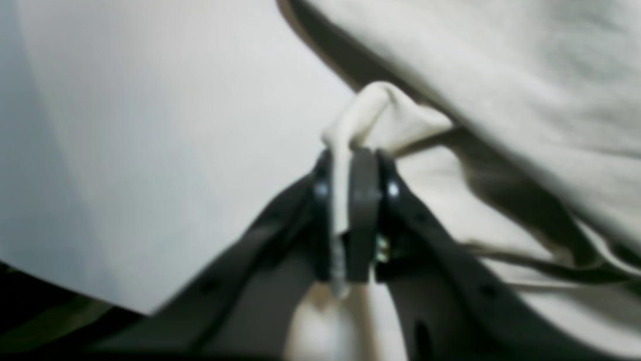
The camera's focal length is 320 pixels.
Tell me the distance from the viewpoint to the point at column 263, row 112.
0.143 meters
Which is nearest the camera out of the point at column 486, row 21 and the point at column 55, row 82?
The point at column 486, row 21
is the point at column 361, row 59 closer than 0.25 meters to the camera
Yes
How far back from the lens is the point at column 156, row 130?
0.149 meters
what is distance between the point at column 55, row 82 and the point at column 486, row 21
0.191 meters
